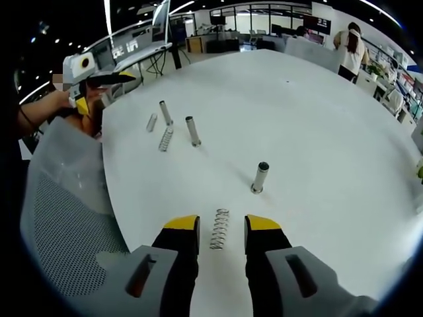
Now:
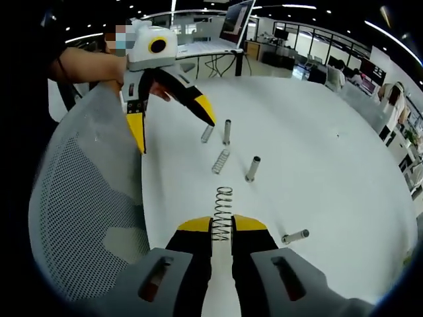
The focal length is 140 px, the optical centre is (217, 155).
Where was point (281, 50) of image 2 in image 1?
[222, 35]
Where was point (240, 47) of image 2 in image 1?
[168, 41]
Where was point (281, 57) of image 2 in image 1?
[225, 41]
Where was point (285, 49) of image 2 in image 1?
[227, 33]
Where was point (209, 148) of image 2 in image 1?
[155, 134]
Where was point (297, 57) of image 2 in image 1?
[240, 37]
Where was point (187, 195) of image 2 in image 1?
[143, 180]
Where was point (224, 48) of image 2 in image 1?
[154, 48]
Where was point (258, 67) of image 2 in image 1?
[205, 59]
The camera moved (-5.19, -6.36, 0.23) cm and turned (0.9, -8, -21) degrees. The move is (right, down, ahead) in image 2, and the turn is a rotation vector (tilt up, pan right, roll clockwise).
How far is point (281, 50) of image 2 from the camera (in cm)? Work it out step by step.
Same point in image 1: (222, 35)
Lens distortion: too large to triangulate
Depth ≈ 342.2 cm
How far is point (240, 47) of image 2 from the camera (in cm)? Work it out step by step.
Same point in image 1: (168, 41)
Lens distortion: too large to triangulate
Depth ≈ 41.6 cm
